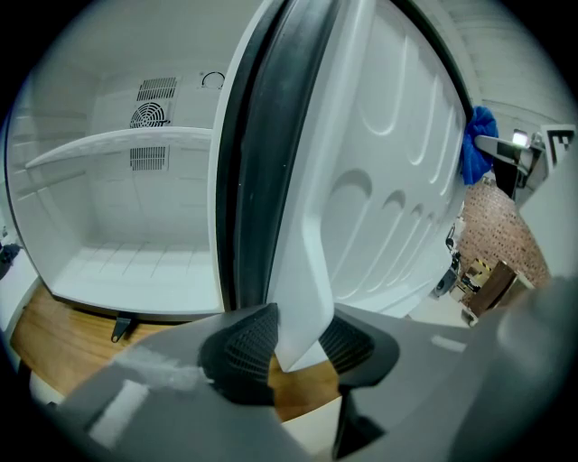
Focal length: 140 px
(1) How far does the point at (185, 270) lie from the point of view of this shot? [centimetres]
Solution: 19.9 centimetres.
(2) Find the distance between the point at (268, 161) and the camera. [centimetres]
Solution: 7.2 centimetres.
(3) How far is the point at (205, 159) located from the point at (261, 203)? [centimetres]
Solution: 25.9 centimetres.
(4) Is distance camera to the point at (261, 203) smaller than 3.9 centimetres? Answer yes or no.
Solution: No.
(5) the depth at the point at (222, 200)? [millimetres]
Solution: 88 millimetres.
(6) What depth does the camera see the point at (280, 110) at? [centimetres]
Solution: 5.9 centimetres.
